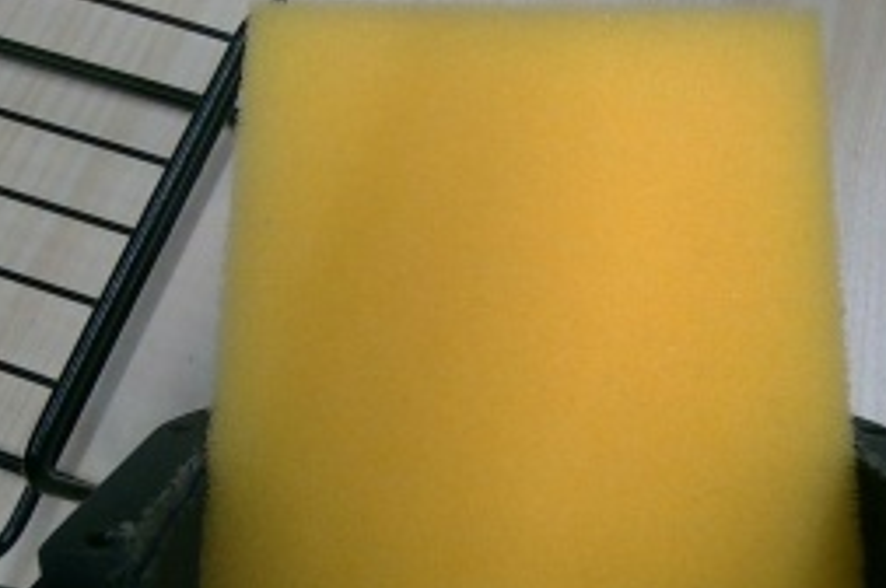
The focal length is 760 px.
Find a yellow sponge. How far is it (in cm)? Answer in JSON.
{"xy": [534, 582], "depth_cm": 7.6}
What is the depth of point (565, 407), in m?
0.078
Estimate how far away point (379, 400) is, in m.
0.078
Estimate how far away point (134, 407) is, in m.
0.182
